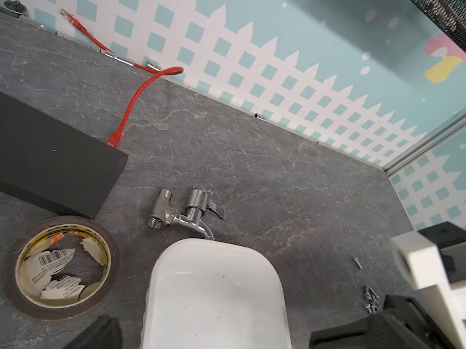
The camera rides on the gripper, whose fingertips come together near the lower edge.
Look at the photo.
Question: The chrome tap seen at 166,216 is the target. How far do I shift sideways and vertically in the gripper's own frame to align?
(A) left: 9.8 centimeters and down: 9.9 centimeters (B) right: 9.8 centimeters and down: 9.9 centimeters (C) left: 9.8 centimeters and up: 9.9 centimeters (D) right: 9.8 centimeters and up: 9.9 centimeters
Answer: (A)

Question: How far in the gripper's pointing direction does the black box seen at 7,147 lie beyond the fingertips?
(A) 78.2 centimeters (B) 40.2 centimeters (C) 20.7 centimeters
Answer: (C)

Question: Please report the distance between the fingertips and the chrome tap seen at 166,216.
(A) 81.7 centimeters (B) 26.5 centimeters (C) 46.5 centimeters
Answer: (B)

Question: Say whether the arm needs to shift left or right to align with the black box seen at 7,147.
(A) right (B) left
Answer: (B)

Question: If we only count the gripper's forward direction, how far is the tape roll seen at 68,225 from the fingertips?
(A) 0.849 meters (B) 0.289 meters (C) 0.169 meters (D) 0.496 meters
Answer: (C)

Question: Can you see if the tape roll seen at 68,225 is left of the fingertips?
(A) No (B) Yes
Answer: (B)

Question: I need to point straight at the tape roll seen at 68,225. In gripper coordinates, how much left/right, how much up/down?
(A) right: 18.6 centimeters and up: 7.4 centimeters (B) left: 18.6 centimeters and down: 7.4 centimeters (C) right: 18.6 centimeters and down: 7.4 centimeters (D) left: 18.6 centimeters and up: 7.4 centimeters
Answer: (B)

